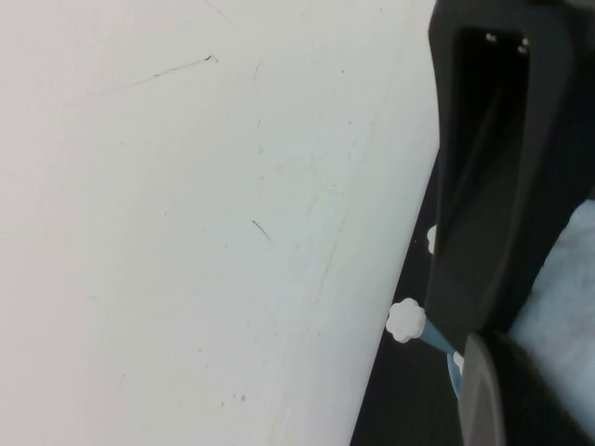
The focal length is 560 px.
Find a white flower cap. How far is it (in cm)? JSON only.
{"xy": [405, 322], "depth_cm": 40.4}
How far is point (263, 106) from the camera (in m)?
0.497
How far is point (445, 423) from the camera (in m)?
0.505
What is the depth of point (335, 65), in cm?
55.2
